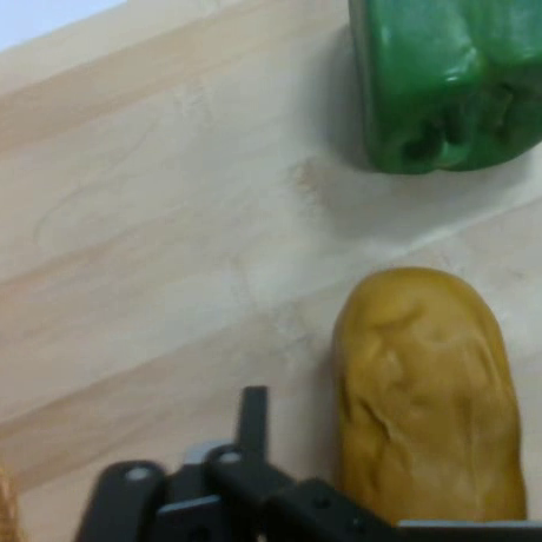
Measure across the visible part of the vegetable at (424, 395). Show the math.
True span ~ 4.6 cm
Edge pixels: (339, 399), (514, 391)
Apparent span = sqrt((514 - 339)**2 + (399 - 391)**2) = 175 px
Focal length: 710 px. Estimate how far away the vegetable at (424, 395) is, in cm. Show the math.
Distance from the camera = focal length * true span / apparent span = 710 * 4.6 / 175 = 18.7 cm
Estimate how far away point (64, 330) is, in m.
0.249
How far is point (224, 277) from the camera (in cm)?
25.2
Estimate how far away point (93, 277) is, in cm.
25.4
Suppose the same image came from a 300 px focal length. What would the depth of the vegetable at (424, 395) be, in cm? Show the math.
Distance from the camera = focal length * true span / apparent span = 300 * 4.6 / 175 = 7.9 cm
